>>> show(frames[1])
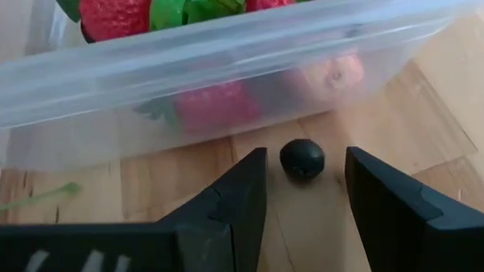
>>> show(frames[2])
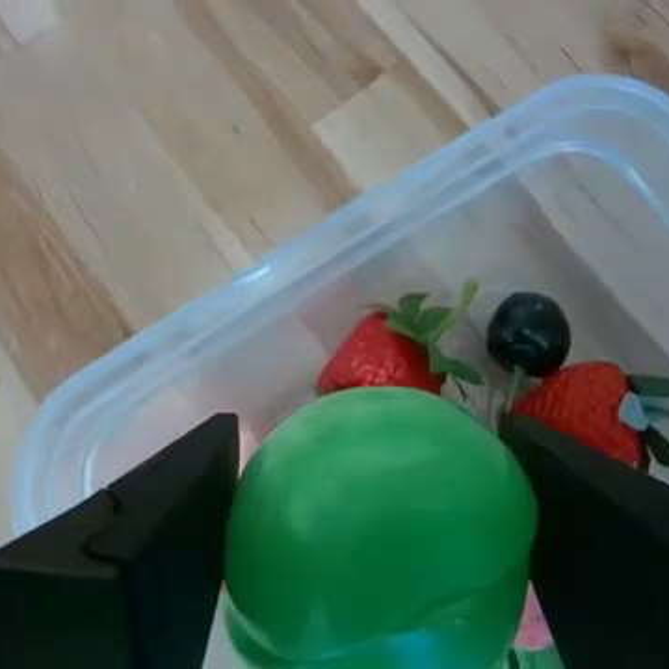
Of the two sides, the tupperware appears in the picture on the right.
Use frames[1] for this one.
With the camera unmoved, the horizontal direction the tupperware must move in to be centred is left.
